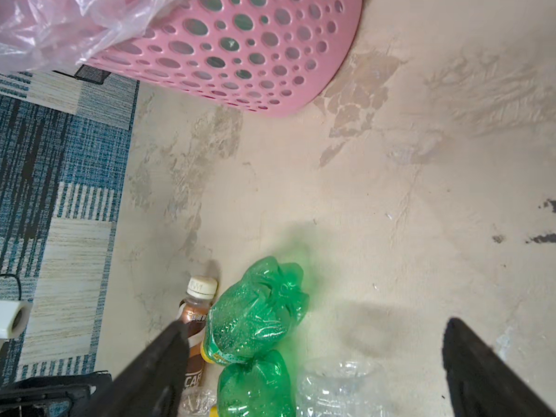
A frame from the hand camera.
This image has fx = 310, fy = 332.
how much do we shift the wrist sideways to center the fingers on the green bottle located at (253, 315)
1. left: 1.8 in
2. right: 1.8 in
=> 1.
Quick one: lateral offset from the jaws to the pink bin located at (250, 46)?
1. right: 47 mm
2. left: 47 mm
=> 2.
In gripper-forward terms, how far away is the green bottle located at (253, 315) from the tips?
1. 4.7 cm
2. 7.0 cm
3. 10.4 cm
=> 3.
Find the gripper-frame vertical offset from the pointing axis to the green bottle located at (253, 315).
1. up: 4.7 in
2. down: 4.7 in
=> 2.
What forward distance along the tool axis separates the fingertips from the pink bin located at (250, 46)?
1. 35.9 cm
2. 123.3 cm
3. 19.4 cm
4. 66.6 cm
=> 3.
